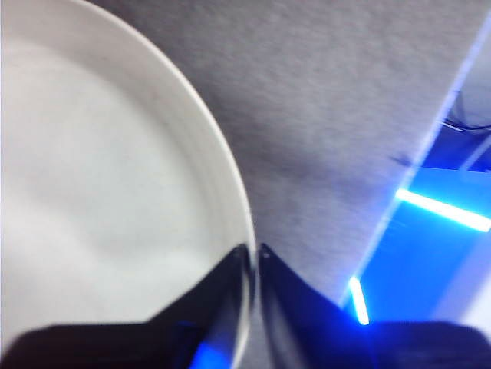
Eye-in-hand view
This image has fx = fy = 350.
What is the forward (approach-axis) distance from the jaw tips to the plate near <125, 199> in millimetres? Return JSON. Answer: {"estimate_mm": 30}
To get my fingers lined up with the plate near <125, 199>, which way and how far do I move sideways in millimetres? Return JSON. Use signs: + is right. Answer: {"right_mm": -57}
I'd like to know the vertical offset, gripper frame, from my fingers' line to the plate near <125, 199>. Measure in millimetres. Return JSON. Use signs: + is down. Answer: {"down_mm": -11}
